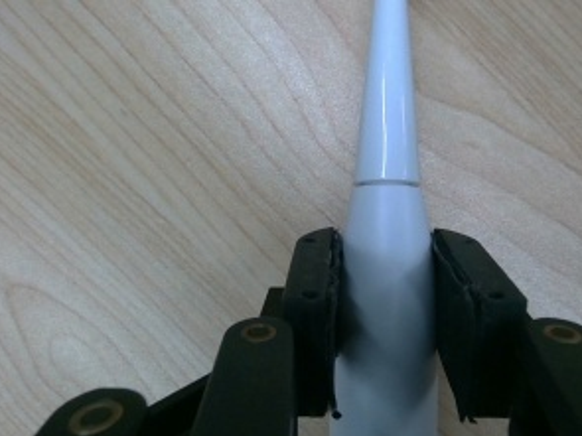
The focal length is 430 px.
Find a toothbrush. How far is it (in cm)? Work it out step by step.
Location: (383, 148)
Edge pixels: (344, 236), (429, 236)
Size in the image = 429 - 344 = 85 px
Real size ~ 1.7 cm
Depth = focal length * real size / size in the image = 430 * 1.7 / 85 = 8.6 cm
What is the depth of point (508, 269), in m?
0.110
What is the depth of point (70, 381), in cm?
12.0
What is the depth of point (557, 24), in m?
0.111
